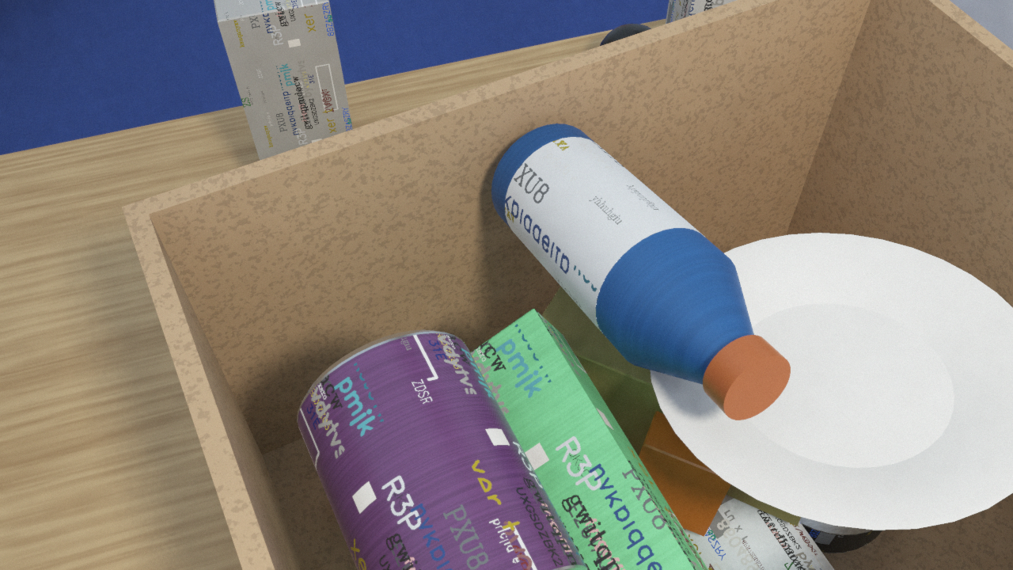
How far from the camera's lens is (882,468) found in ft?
1.204

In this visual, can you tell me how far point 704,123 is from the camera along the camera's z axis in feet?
1.695

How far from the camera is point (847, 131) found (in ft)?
1.837

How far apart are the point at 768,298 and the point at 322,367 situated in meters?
0.243

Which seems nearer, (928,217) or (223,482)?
(223,482)

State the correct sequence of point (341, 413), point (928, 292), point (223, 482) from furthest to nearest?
point (928, 292), point (341, 413), point (223, 482)

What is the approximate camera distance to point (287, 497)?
543 mm

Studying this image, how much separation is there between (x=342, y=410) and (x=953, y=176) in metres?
0.349

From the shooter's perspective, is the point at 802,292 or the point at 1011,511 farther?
the point at 1011,511

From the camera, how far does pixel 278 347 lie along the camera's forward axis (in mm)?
490

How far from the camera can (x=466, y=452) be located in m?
0.328

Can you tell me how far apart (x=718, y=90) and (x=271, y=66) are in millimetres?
267

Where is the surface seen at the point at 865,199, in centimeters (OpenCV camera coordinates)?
(21.7, -5.2, 56.7)

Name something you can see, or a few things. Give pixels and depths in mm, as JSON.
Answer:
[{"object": "plate", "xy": [864, 386], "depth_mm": 397}, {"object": "box", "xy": [286, 70], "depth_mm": 575}]

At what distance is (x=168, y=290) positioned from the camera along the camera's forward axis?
362 millimetres

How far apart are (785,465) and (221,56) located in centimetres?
188.3

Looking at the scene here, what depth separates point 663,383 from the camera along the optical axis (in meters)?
0.394

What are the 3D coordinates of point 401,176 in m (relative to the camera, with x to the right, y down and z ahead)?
(-0.049, -0.051, 0.437)
